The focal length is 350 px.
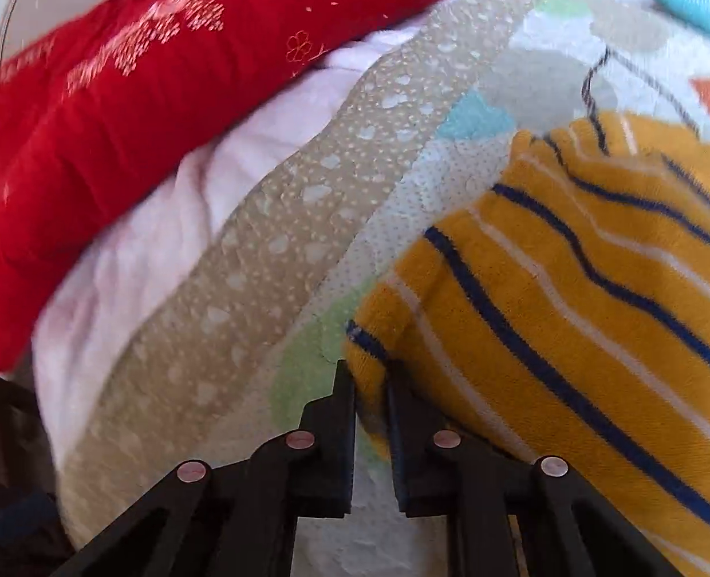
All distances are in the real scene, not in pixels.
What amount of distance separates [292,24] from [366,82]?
0.095 m

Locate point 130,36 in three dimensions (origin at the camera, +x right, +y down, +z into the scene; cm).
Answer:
(-20.6, -22.6, 20.8)

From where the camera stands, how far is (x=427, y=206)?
174 millimetres

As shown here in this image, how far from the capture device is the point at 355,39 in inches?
11.88

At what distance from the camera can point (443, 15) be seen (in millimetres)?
280

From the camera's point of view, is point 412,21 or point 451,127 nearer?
point 451,127

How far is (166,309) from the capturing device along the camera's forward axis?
0.196 m

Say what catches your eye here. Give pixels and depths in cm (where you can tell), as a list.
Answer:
- small yellow sweater (626, 296)
- patterned quilt (311, 251): 18.3 cm

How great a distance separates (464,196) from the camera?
0.170 meters

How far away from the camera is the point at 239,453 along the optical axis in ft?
0.458

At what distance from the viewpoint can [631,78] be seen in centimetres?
17.4

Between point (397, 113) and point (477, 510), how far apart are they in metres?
0.226

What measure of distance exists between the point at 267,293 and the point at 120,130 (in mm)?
203

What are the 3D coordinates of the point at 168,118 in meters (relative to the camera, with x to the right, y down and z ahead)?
(-0.156, -0.140, 0.239)

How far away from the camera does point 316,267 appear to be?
177 millimetres

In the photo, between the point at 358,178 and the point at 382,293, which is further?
the point at 358,178

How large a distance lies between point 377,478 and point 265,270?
0.120m

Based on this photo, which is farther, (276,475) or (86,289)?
(86,289)
